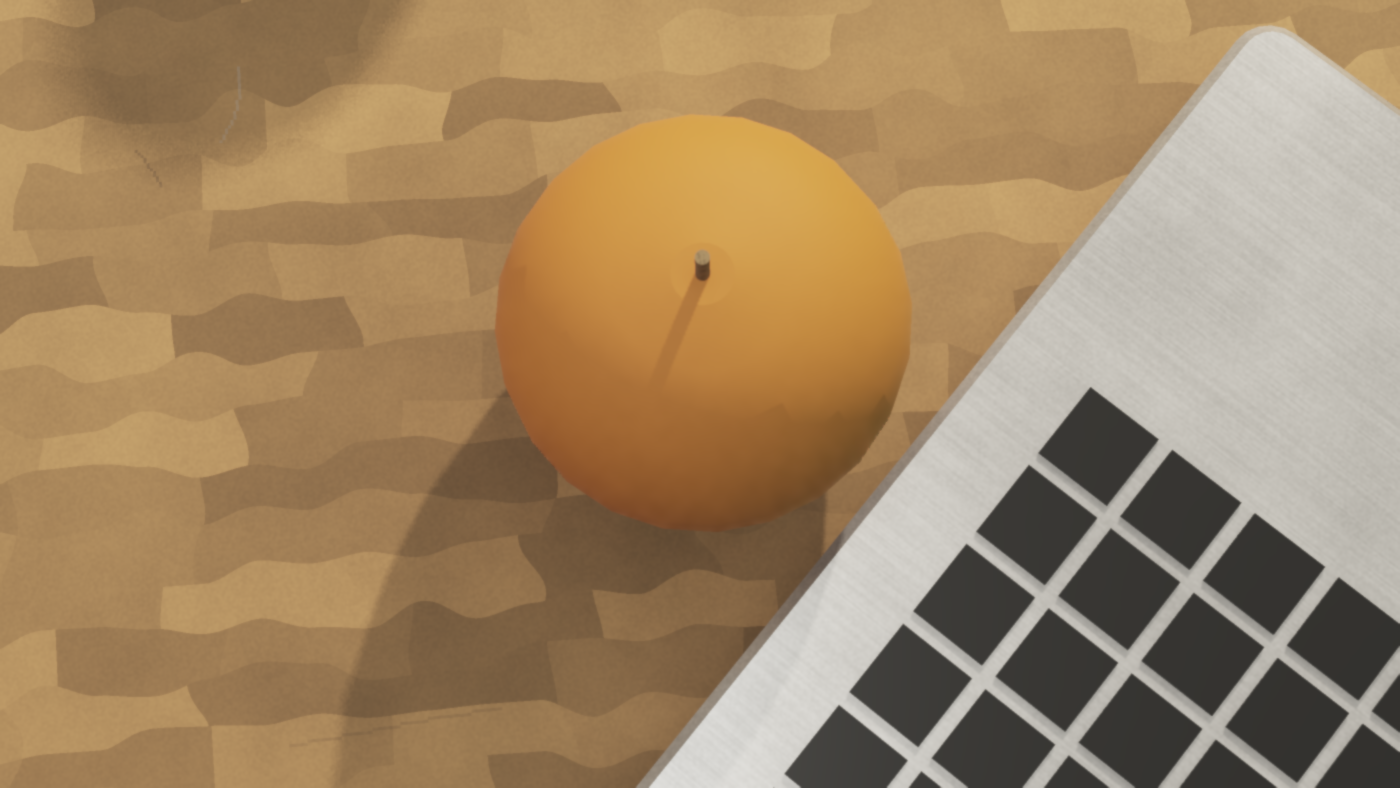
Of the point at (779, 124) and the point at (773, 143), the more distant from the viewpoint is the point at (779, 124).
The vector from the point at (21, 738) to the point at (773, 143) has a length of 18.0 cm.
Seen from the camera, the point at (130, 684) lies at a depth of 43.2 cm.
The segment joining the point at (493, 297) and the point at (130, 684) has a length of 10.1 cm.
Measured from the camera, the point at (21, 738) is 43.0 cm away.
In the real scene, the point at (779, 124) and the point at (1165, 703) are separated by 13.5 cm, point to point.
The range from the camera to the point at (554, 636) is 43.4 cm.
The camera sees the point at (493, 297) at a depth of 44.8 cm.
